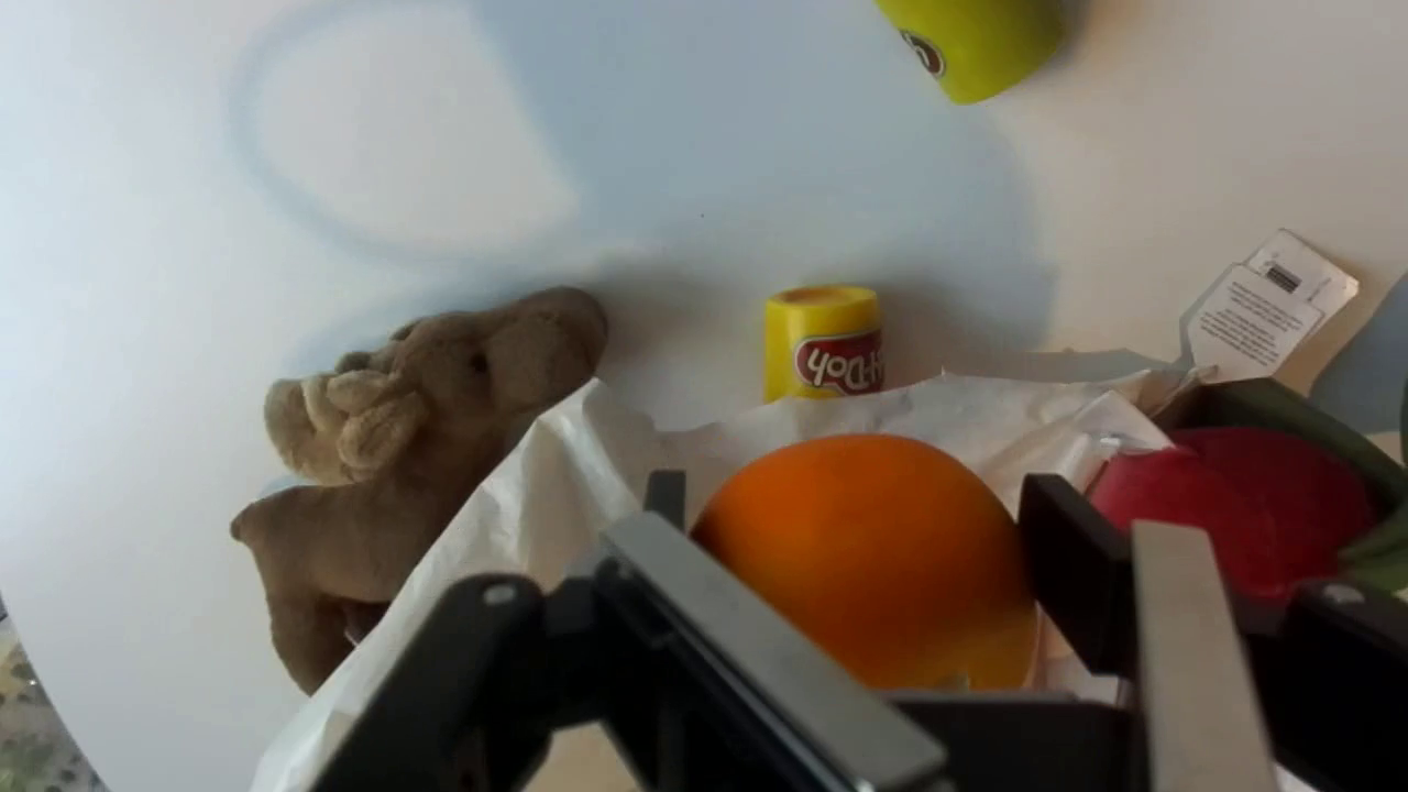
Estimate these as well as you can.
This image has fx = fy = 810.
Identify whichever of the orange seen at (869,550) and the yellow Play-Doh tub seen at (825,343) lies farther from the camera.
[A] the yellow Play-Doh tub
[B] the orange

[A]

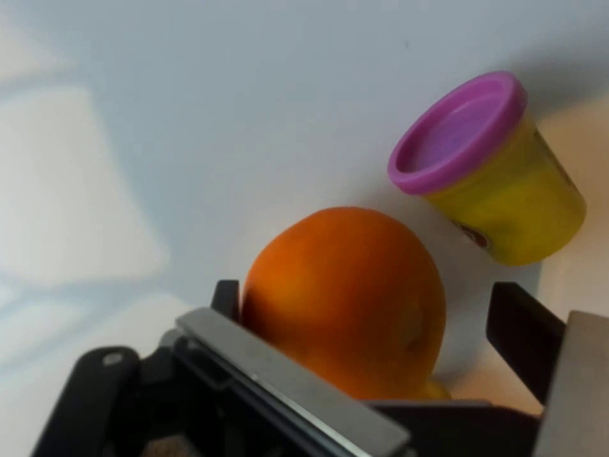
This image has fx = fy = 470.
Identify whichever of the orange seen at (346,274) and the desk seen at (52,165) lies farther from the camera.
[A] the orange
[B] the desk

[B]

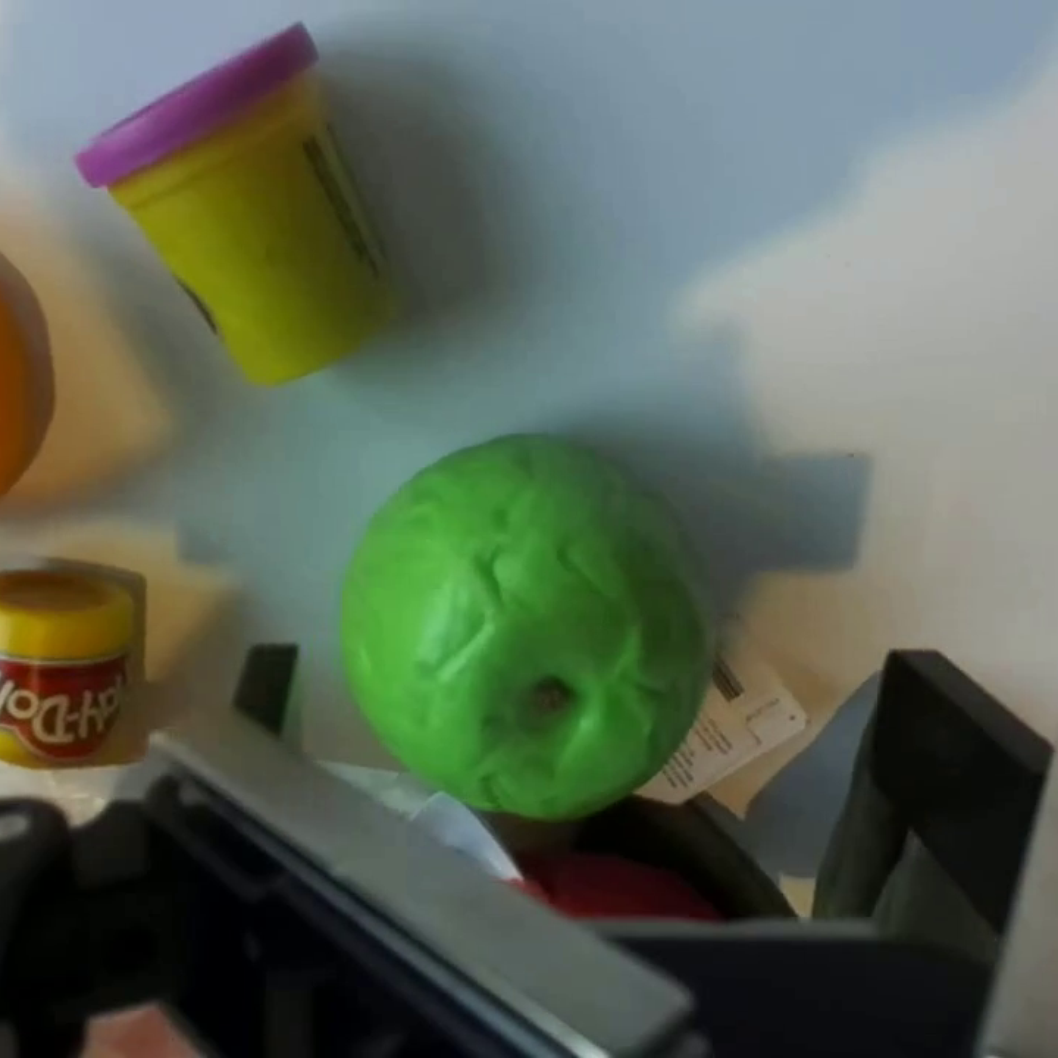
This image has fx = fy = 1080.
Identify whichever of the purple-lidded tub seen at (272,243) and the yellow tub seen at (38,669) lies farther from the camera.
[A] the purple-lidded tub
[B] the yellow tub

[B]

